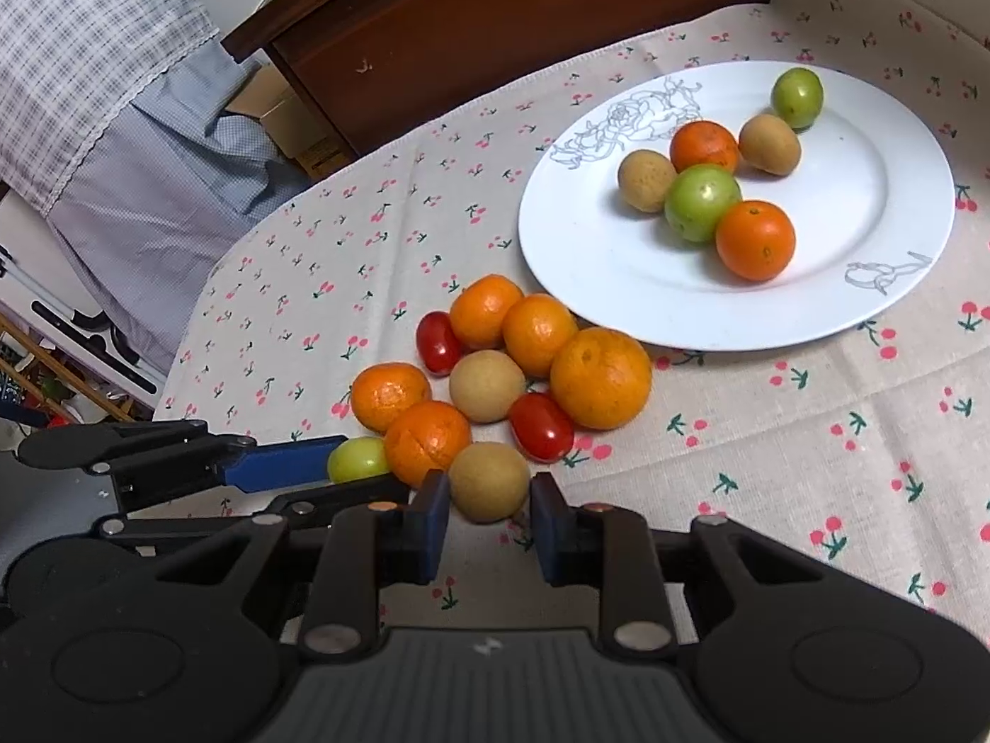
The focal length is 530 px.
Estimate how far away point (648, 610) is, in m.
0.063
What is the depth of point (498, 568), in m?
0.166
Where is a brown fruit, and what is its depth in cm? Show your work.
Pixel: (489, 478)
Endpoints: (483, 442), (499, 521)
Apparent size = sqrt((499 - 483)^2 + (521 - 442)^2) = 81 px
Actual size ≈ 2.3 cm
Depth = focal length * actual size / apparent size = 530 * 2.3 / 81 = 15.0 cm
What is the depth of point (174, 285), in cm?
62.5
